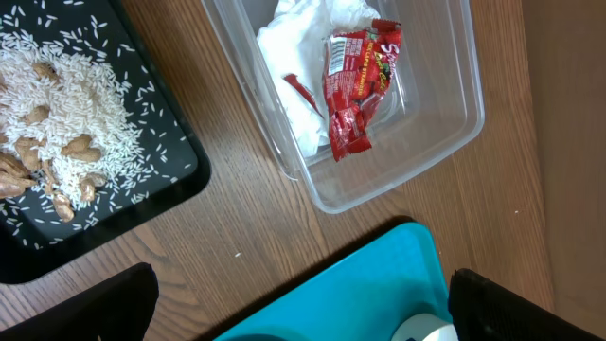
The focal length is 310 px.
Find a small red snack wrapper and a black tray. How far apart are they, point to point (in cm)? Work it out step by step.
Small red snack wrapper: at (363, 51), depth ≈ 26.7 cm
Black tray: at (58, 242), depth ≈ 27.4 cm
Gap across the image ≈ 32.1 cm
Depth gap = 27.4 - 26.7 = 0.7 cm
Straight-line distance = √(gap across the image² + depth gap²) = √(32.1² + 0.7²) = 32.1 cm
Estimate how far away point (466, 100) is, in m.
0.291
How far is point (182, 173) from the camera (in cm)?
29.9
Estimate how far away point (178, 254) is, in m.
0.317
